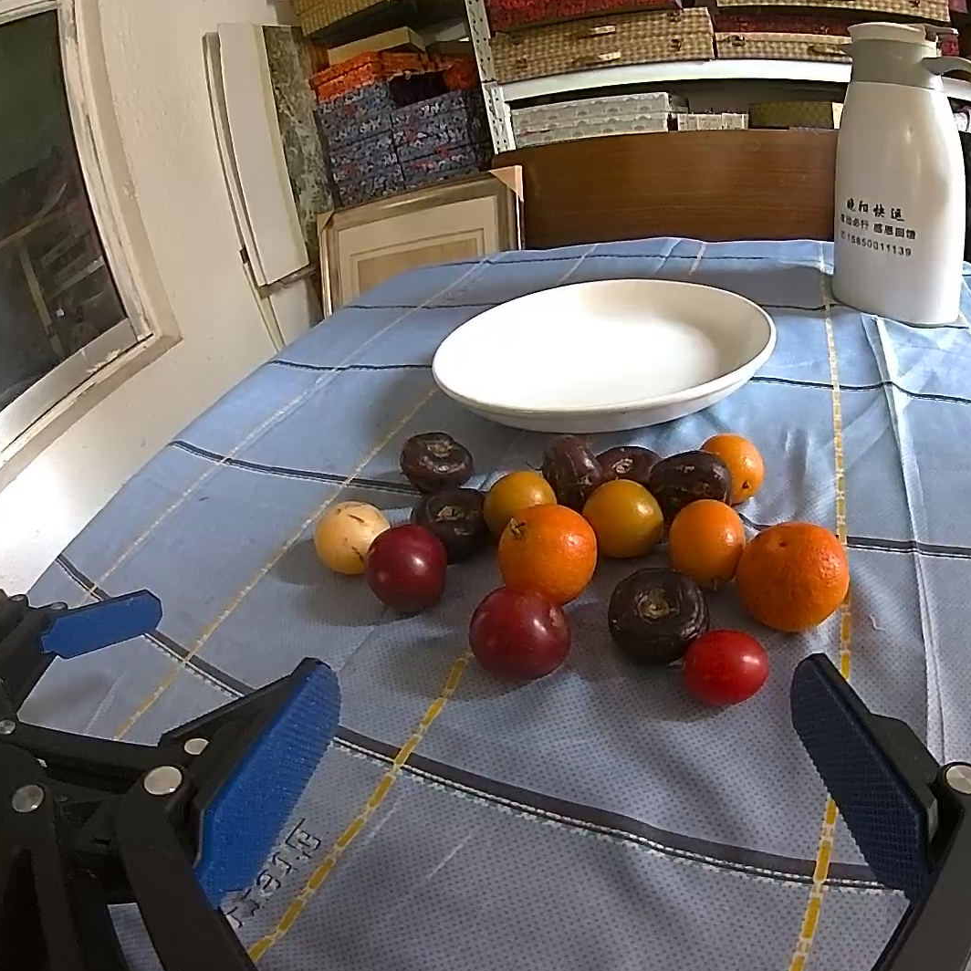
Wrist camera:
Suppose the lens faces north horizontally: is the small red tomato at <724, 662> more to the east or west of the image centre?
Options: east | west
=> east
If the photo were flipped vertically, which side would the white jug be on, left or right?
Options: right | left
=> right
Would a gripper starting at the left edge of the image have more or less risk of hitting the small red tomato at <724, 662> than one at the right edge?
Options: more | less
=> less
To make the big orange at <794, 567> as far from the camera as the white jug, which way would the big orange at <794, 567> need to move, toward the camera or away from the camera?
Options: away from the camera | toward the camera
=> away from the camera
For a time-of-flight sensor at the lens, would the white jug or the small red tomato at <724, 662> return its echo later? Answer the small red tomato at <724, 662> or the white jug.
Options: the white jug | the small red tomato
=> the white jug
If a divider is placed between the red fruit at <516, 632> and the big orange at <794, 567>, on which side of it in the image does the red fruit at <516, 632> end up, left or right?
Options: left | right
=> left
